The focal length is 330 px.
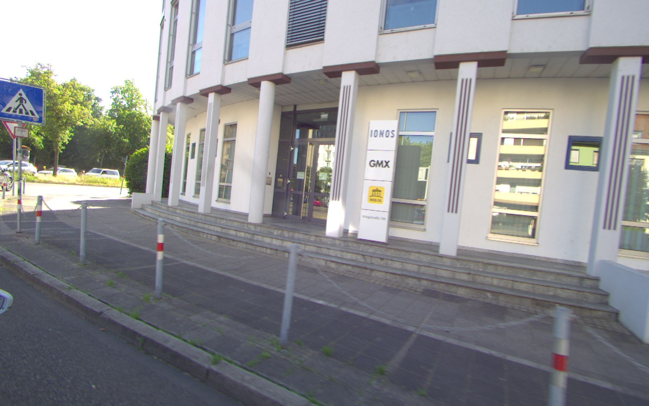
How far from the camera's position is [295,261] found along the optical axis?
6.78 m

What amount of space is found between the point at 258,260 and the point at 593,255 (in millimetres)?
5931

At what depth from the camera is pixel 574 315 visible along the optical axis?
4.90 metres

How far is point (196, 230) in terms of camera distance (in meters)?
8.83

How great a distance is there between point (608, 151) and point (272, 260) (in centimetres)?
615

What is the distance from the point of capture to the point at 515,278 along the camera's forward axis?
18.5ft

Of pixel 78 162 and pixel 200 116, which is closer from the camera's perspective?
pixel 200 116

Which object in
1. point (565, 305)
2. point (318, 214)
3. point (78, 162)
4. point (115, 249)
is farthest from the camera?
point (78, 162)

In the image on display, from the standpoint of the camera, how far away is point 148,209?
12.3m

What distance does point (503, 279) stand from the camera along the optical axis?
5.50 metres

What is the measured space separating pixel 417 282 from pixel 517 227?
10.1 ft

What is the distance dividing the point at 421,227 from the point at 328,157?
274 inches

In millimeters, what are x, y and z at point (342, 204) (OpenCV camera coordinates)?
(352, -155, 7221)

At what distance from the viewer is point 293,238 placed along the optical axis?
7.71 metres

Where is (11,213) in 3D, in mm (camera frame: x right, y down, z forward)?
(-9585, 41, 10172)

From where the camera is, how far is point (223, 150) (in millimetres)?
12063

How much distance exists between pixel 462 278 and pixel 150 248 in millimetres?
6091

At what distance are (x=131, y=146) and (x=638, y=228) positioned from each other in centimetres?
7100

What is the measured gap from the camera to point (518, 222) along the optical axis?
7.17 metres

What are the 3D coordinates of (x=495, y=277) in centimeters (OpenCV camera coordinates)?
(281, 104, 552)

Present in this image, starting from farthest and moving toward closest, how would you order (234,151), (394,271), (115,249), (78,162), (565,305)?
(78,162), (234,151), (115,249), (394,271), (565,305)

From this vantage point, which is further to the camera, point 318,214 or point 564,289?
point 318,214

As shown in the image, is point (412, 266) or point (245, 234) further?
point (245, 234)
